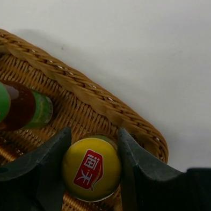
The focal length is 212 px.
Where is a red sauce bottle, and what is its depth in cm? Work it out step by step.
Position in the image: (89, 171)
Edges: (84, 138), (99, 201)
Size in pixels = √((99 − 84)² + (201 − 138)²) = 65 px
Real size ≈ 3.3 cm
Depth = focal length × real size ÷ size in pixels = 212 × 3.3 ÷ 65 = 10.8 cm
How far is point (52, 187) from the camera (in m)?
0.10
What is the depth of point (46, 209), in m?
0.08
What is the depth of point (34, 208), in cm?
7.0
